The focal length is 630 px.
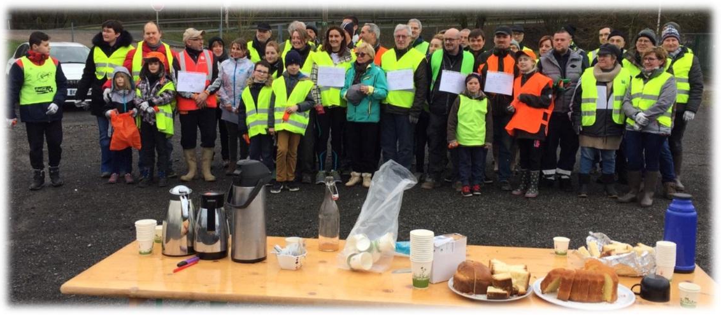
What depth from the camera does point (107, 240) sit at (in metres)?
5.83

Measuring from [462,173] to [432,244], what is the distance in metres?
4.58

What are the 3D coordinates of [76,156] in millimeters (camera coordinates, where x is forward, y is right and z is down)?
(9964, -4470, -20)

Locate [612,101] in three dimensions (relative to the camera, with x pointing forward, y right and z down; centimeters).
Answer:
(699, 278, -62)

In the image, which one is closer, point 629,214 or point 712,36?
point 629,214

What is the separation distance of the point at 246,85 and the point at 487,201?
3.26 metres

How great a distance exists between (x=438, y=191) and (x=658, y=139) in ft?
8.11

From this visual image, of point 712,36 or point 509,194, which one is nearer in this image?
point 509,194

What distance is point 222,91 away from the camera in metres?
7.99

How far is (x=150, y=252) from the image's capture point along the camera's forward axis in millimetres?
3347

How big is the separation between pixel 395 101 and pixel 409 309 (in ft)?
16.5

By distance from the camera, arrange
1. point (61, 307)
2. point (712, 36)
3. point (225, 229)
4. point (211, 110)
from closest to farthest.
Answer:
point (225, 229) < point (61, 307) < point (211, 110) < point (712, 36)

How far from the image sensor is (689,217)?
9.82ft

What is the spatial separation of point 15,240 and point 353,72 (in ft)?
13.0

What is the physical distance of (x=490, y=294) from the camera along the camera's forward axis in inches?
104

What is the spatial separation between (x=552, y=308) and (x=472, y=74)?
4.88m

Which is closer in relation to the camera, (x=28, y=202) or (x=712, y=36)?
(x=28, y=202)

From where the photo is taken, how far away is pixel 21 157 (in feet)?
32.5

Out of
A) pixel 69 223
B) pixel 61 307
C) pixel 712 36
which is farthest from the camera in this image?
pixel 712 36

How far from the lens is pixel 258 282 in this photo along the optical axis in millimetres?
2886

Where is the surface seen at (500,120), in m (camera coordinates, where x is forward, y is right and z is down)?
(7.65, 1.69, -0.45)

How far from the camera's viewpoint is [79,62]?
14.9 m

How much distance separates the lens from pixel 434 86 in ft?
24.8
